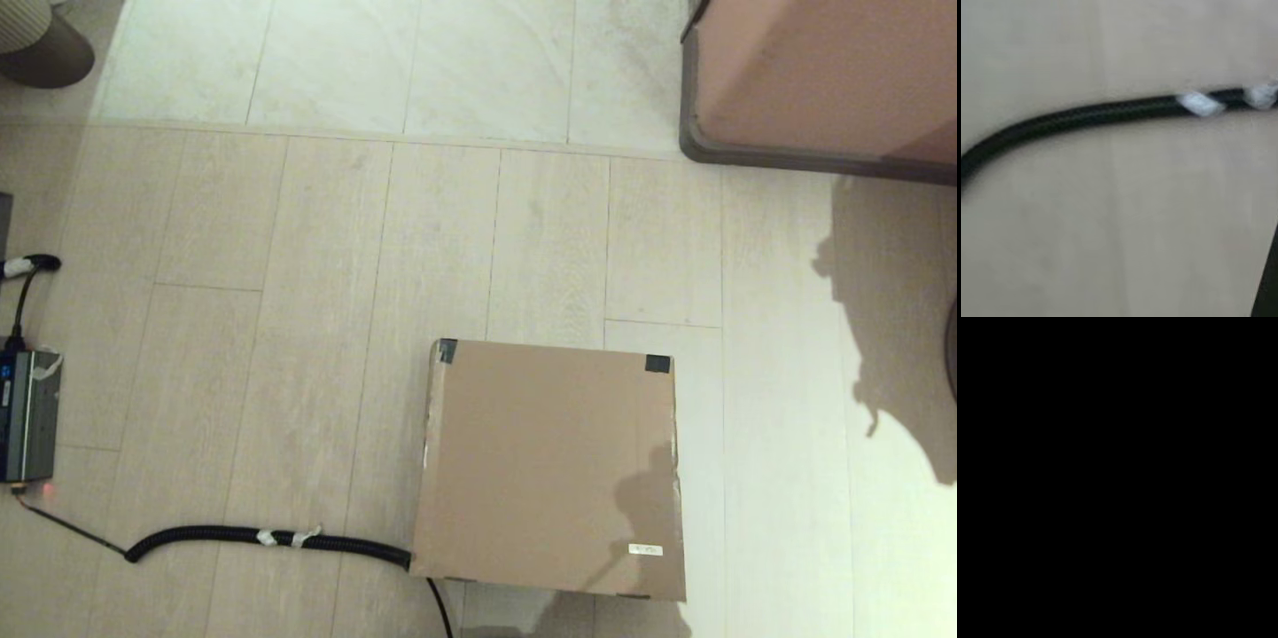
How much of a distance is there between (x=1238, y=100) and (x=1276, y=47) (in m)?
0.060

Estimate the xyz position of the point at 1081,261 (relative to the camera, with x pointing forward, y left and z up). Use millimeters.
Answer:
(668, 30, -93)

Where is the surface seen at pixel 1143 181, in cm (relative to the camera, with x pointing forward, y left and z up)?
(64.3, -2.4, -2.0)

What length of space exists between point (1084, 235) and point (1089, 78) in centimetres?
14.3

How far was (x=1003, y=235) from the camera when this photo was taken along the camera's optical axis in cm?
68.0

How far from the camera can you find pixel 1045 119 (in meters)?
0.647

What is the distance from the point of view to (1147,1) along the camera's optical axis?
2.027ft

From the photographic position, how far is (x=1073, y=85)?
64.4 centimetres

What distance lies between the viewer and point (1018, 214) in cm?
67.4

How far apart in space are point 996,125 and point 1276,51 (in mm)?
260

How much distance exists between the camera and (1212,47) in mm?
611

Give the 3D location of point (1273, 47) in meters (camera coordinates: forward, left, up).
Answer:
(0.599, -0.135, 0.099)

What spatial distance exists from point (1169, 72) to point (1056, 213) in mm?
165

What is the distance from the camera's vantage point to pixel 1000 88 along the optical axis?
0.658 meters

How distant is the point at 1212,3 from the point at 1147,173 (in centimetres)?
16.5

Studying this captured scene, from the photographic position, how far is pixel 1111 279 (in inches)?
26.17

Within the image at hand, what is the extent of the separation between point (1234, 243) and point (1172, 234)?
58mm

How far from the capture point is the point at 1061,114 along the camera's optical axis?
64.4 cm
